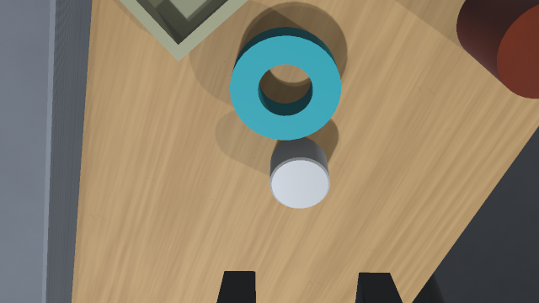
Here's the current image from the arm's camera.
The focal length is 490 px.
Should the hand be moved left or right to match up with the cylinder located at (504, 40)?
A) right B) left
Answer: A
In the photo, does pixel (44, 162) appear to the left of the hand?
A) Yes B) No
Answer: A
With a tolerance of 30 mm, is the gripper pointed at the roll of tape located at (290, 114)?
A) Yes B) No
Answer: A
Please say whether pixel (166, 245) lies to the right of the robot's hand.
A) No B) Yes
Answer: A
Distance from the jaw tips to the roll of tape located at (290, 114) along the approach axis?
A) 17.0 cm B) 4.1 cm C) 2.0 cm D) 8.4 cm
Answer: A
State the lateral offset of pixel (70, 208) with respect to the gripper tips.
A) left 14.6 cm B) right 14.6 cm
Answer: A
